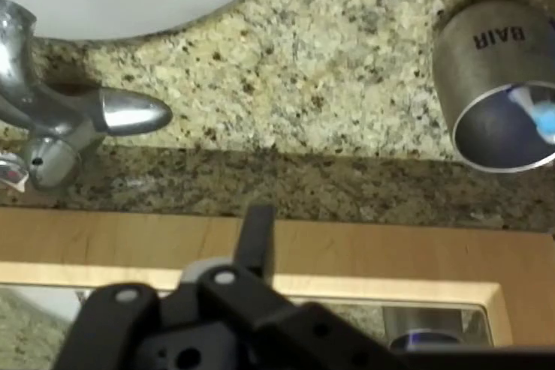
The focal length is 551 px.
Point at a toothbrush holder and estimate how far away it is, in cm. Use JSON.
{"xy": [494, 68], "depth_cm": 33.0}
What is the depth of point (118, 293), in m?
0.106
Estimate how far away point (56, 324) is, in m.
0.818
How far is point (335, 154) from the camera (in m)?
0.522
